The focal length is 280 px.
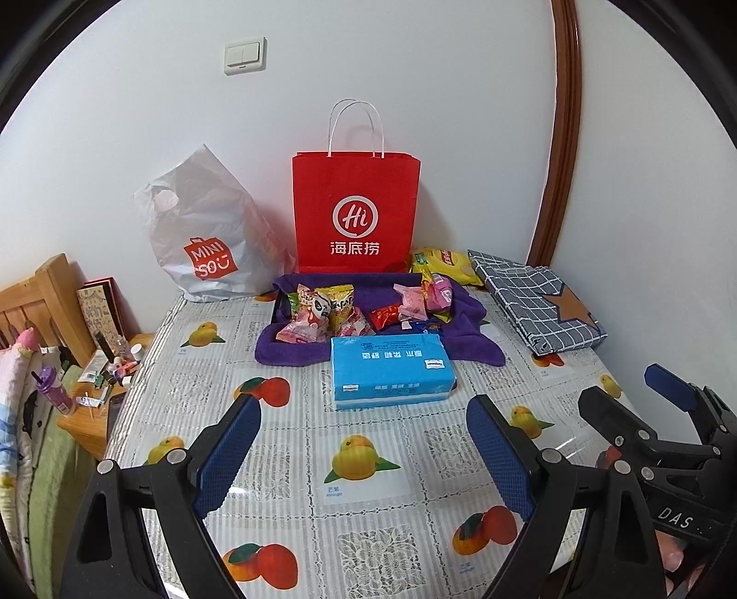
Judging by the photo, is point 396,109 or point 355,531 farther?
point 396,109

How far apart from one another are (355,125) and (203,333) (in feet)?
1.692

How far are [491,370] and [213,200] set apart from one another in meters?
0.533

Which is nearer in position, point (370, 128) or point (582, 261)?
point (370, 128)

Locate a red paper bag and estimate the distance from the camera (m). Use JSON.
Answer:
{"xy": [355, 212], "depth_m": 0.495}

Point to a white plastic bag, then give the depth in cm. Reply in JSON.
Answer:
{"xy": [207, 235], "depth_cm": 42.2}

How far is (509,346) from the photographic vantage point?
0.465m

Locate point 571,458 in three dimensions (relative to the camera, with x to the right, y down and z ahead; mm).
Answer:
(293, 194, 282)

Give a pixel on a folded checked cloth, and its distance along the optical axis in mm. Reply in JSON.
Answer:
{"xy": [539, 300], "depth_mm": 573}

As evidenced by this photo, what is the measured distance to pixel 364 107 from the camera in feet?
1.546

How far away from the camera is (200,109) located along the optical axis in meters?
0.404

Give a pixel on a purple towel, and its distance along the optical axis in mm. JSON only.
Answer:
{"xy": [470, 341], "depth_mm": 426}

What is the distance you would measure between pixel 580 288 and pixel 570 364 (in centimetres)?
29.6

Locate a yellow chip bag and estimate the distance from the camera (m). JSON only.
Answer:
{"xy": [445, 265], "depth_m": 0.615}

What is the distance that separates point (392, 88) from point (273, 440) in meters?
0.675

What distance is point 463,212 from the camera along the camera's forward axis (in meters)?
0.647

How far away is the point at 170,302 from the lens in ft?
2.202

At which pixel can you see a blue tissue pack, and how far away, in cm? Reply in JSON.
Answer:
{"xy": [392, 371], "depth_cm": 34.0}

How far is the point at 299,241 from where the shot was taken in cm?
52.1

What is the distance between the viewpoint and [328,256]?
0.549m

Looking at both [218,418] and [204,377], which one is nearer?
[218,418]

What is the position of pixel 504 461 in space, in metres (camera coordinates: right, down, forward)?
(0.046, 0.046, 0.077)

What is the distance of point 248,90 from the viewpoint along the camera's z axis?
405 millimetres
